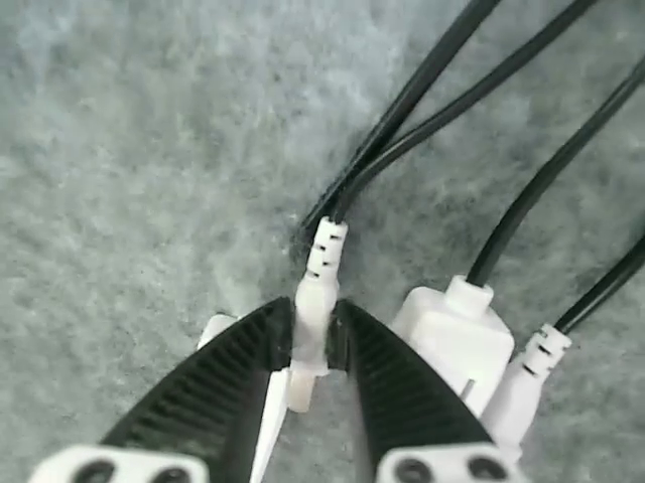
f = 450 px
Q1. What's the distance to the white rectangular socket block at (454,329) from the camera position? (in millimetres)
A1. 117 millimetres.

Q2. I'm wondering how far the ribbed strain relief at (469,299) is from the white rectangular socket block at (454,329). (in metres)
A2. 0.009 metres.

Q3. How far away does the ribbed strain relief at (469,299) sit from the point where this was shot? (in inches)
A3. 4.7 inches.

